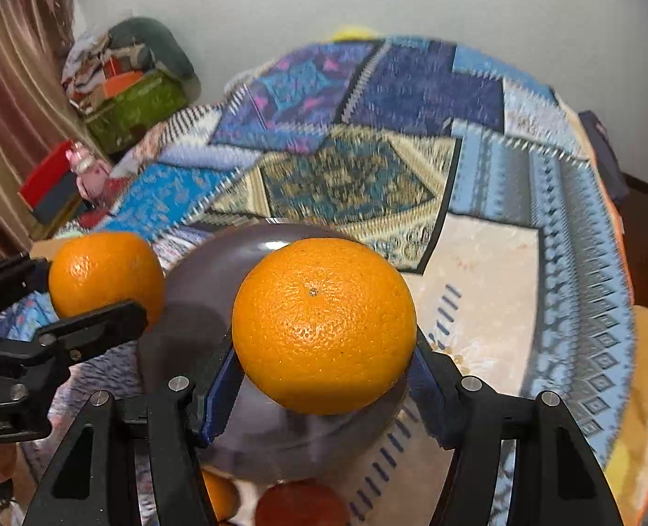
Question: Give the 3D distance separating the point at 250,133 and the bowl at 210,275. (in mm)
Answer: 255 mm

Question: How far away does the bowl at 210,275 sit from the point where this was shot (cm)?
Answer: 21.5 cm

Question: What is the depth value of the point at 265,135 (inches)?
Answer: 14.5 in

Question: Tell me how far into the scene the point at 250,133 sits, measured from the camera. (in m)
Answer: 0.377 m

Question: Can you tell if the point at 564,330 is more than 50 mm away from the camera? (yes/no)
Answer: yes

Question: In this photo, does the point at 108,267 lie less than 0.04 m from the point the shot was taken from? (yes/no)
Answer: no

